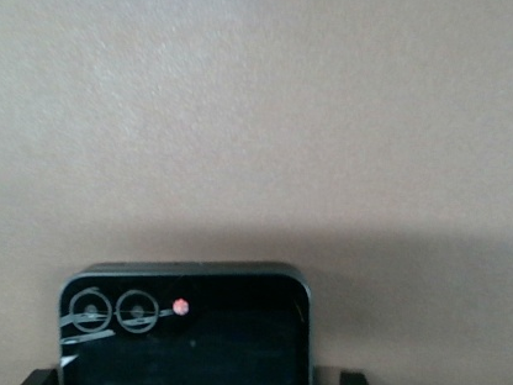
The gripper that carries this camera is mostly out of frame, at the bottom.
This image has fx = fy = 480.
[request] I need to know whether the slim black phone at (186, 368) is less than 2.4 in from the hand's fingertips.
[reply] Yes
